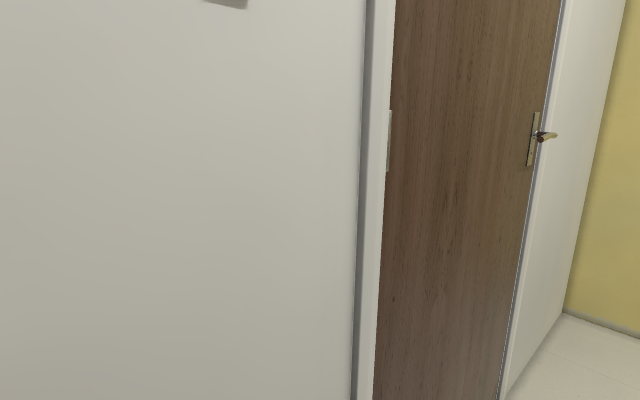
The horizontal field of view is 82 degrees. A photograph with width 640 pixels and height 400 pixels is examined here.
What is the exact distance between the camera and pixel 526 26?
0.864 metres

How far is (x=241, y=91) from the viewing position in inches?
14.30

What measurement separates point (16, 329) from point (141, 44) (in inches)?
9.13

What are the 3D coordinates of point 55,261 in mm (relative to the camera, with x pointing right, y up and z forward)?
(-199, -46, 279)

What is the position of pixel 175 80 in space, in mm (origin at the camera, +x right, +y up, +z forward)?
(-123, 102, 316)

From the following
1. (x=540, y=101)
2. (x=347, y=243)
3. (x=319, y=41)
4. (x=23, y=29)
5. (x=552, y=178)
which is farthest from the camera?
(x=552, y=178)

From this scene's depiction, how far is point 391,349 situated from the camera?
69.7 centimetres

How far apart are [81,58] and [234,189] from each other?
6.59 inches

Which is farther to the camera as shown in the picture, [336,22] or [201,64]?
[336,22]

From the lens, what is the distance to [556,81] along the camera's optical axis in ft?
3.504

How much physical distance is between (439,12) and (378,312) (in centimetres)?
50.1

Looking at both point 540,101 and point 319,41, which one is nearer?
point 319,41

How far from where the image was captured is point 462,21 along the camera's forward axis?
648 millimetres

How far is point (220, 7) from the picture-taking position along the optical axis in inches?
13.06

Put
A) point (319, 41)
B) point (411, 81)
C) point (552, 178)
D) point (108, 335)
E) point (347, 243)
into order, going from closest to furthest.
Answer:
point (108, 335) < point (319, 41) < point (347, 243) < point (411, 81) < point (552, 178)

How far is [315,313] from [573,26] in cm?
120.6

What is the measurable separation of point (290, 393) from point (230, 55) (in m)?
0.432

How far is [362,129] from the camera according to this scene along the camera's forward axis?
0.504 m

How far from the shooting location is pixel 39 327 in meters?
0.280

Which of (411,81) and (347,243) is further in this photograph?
(411,81)

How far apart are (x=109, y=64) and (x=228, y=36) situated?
10.9cm

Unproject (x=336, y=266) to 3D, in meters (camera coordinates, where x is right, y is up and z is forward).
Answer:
(0.023, -0.094, 0.525)

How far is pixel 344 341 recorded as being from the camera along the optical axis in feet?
1.891
